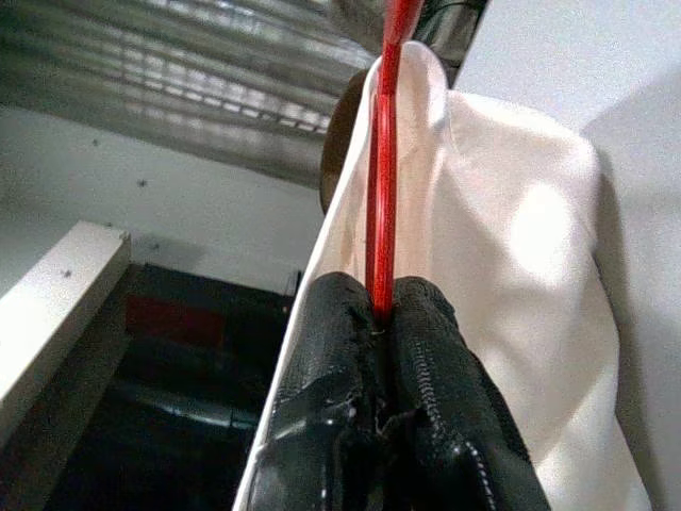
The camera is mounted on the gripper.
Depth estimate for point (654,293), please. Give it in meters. I'd estimate 0.186m.
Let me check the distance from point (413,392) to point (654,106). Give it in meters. Roughly 0.228m.
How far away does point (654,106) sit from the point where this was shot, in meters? Estimated at 0.211m.
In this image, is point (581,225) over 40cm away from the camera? No
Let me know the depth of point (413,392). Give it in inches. It's about 2.4in away.
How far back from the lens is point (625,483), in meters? The camera is 0.177m from point (625,483).
